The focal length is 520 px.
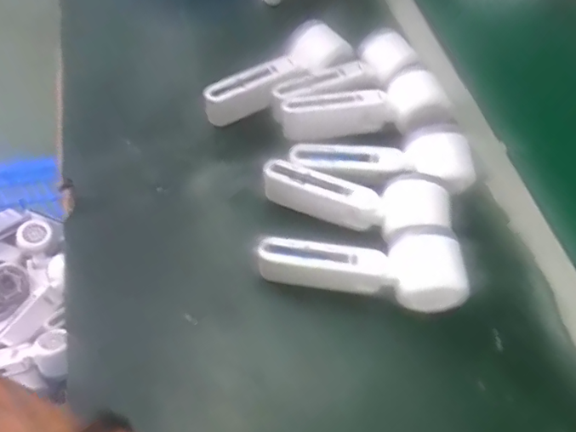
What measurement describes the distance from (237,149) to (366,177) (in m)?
0.128

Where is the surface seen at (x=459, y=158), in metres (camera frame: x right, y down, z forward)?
(0.155, -0.052, 0.470)

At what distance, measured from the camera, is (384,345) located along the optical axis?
428mm

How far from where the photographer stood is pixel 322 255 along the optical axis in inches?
16.13

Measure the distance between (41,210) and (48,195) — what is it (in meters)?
0.038

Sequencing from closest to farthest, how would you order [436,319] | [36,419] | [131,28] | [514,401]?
[36,419]
[514,401]
[436,319]
[131,28]

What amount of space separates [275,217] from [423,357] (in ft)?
0.569

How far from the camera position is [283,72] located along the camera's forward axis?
519 millimetres

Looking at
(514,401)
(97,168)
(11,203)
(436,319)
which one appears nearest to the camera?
(514,401)

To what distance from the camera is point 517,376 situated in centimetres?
39.9

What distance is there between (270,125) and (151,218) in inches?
5.93

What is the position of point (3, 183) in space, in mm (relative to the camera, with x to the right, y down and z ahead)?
(-446, -51, 814)

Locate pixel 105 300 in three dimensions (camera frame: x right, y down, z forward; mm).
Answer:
(-152, 70, 432)

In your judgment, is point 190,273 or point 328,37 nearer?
point 190,273

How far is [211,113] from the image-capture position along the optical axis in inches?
20.01

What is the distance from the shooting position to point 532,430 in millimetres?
377

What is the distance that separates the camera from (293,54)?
52.5 centimetres

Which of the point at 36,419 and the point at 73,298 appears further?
the point at 73,298

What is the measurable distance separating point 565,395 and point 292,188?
26.4 centimetres

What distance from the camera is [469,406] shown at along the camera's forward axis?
395mm

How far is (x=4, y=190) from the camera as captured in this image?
0.825m

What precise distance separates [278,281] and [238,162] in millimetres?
128

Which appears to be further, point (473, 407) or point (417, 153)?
point (417, 153)
